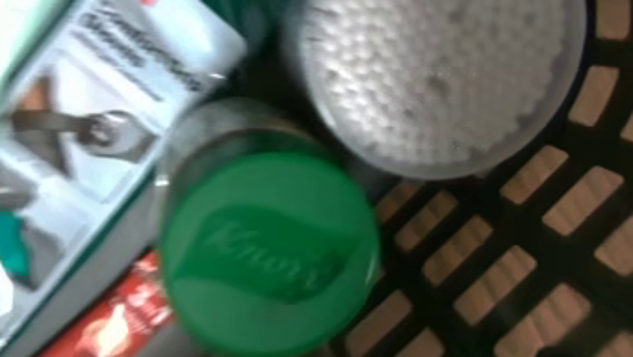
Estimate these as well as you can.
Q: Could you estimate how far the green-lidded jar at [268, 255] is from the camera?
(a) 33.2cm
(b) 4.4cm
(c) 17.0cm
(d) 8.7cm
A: (c)
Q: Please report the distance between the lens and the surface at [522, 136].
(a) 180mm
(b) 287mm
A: (a)
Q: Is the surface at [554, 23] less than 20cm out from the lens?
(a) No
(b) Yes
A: (b)
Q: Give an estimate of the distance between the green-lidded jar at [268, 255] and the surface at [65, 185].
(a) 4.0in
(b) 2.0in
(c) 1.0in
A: (a)
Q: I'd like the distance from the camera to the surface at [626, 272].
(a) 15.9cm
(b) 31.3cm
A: (a)
